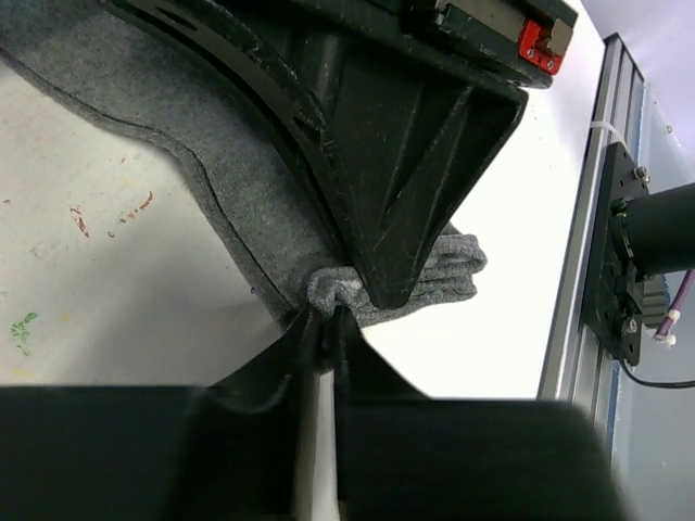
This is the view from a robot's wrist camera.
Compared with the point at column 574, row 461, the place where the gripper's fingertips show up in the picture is higher.
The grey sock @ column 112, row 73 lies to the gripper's left.
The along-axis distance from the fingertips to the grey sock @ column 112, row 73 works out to 4.4 centimeters.
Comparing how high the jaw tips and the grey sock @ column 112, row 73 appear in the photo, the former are lower.
